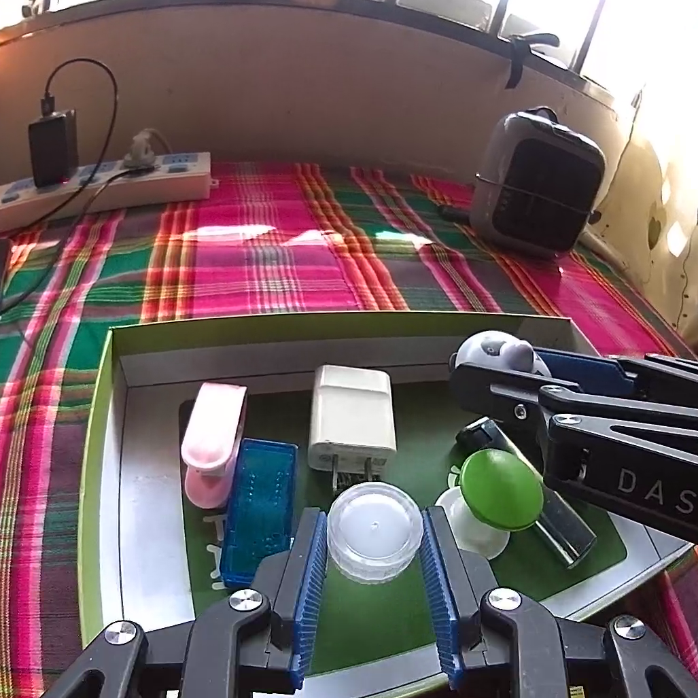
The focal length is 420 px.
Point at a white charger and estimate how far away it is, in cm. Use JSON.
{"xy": [353, 435], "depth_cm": 15.6}
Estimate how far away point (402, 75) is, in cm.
38.2
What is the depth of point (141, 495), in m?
0.139
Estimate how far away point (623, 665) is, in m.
0.053
